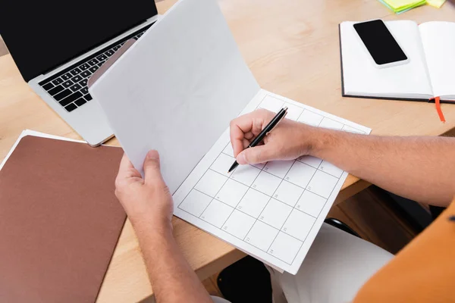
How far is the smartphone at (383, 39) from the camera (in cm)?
91.6
